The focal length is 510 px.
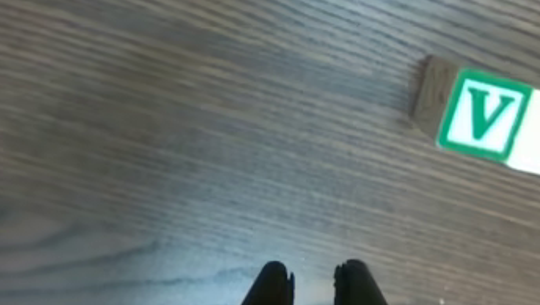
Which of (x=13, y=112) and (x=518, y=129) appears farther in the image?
(x=13, y=112)

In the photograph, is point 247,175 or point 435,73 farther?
point 247,175

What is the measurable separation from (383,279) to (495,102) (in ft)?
0.318

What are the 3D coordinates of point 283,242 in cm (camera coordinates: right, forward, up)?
(0.6, 22.3, -3.8)

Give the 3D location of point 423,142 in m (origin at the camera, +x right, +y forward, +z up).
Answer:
(0.064, 0.211, 0.004)

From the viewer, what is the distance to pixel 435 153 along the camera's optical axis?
21.2 centimetres

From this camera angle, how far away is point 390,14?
0.632ft

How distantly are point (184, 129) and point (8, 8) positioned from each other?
0.254 ft

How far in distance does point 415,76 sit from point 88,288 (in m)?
0.163

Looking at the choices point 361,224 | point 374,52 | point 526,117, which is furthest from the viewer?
point 361,224

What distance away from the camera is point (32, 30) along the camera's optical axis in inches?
7.53

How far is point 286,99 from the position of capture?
0.665ft

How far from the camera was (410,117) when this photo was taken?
20.6cm

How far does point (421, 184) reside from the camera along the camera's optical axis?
21.7 centimetres

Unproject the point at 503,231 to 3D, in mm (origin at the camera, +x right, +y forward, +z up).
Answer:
(105, 225, -36)

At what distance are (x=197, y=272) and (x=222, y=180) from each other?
4.4cm

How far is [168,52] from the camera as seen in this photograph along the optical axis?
195 millimetres

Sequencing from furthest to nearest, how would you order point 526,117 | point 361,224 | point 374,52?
1. point 361,224
2. point 374,52
3. point 526,117

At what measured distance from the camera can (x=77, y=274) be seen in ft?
0.735

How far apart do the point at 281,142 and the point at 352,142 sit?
1.15 inches

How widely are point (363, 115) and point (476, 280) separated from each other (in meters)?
0.097

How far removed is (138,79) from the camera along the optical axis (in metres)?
0.198
